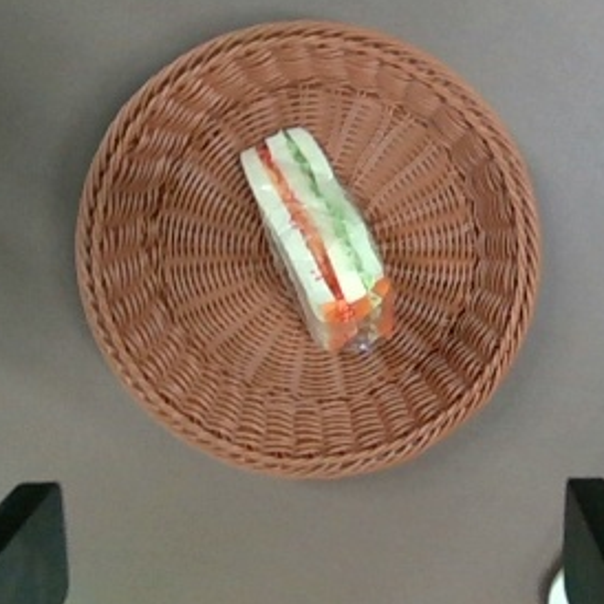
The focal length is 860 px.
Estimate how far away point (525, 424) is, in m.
0.616
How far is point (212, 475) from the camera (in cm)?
61.7
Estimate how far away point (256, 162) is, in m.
0.545
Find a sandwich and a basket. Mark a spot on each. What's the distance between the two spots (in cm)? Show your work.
Sandwich: at (318, 239), depth ≈ 48.9 cm
Basket: at (181, 375), depth ≈ 57.0 cm
Gap in the image plane ≈ 13.8 cm
Depth gap = 57.0 - 48.9 = 8.1 cm
Straight-line distance = sqrt(gap in the image plane^2 + depth gap^2) = sqrt(13.8^2 + 8.1^2) = 16.0 cm
